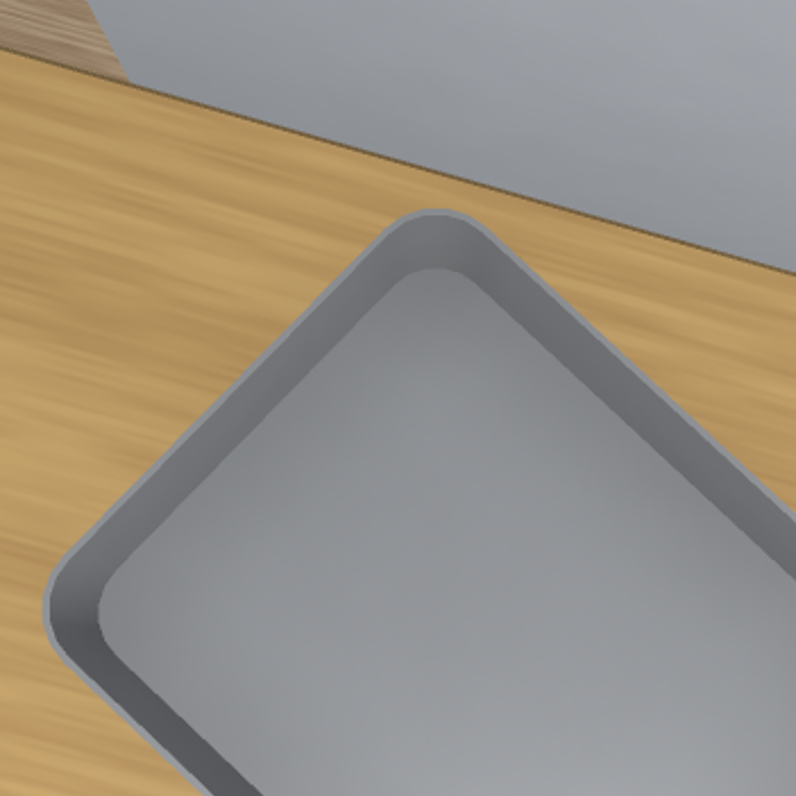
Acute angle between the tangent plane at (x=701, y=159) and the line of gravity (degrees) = 0°
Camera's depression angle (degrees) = 82°
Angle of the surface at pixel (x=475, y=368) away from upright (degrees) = 90°
